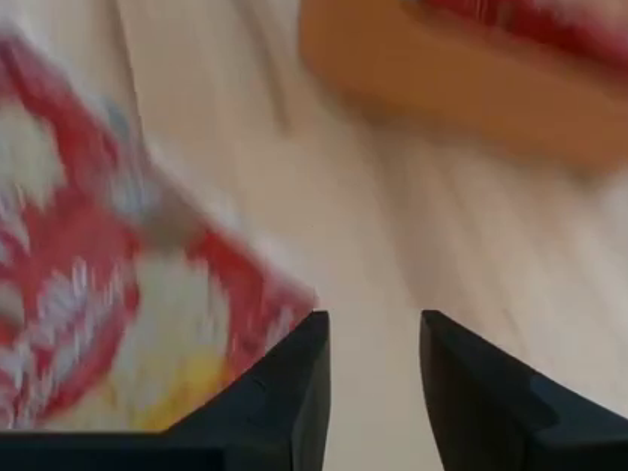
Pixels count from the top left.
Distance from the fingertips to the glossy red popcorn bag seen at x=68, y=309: 14.1 cm.
